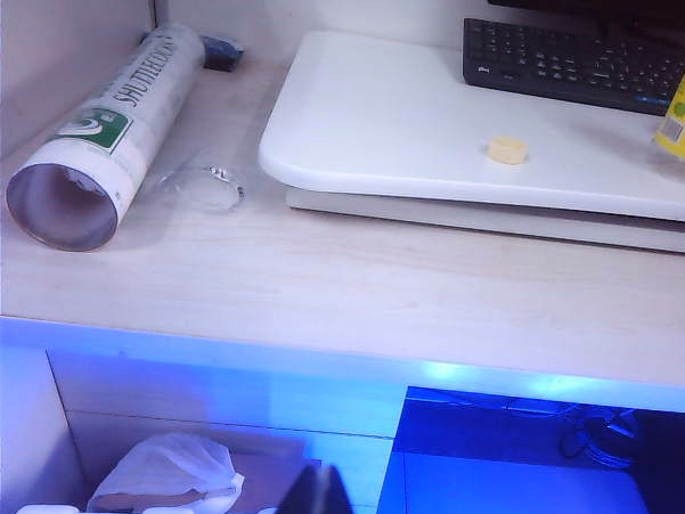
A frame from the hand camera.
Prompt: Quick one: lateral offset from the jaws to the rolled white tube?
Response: Approximately 0.189 m to the left.

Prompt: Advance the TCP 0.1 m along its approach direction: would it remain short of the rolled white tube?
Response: yes

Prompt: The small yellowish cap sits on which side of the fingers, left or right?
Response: Right.

